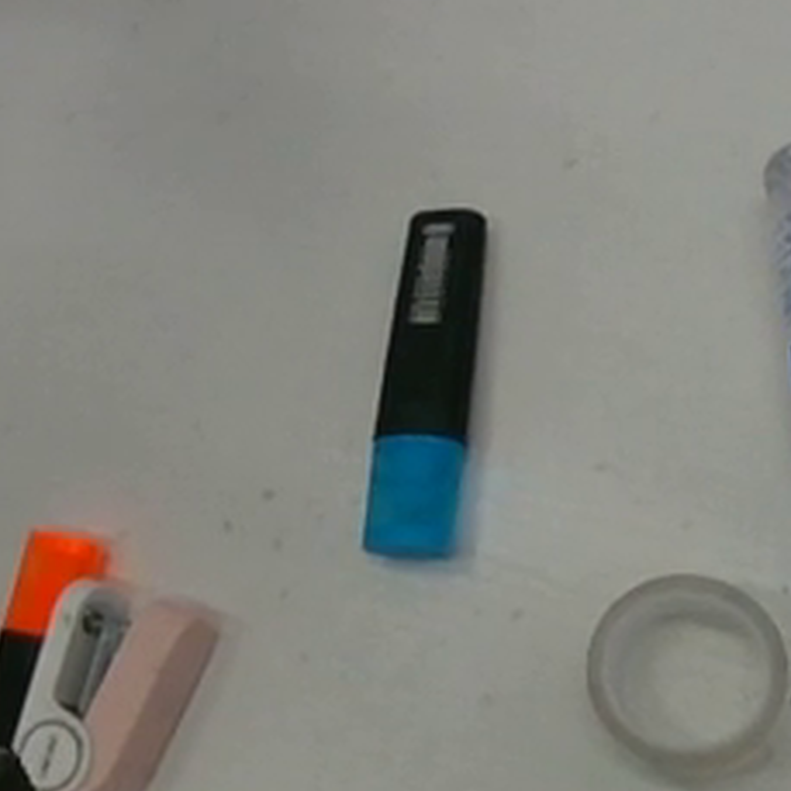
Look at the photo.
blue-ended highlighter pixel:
column 423, row 385
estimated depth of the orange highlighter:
40.9 centimeters
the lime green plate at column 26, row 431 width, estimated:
not in frame
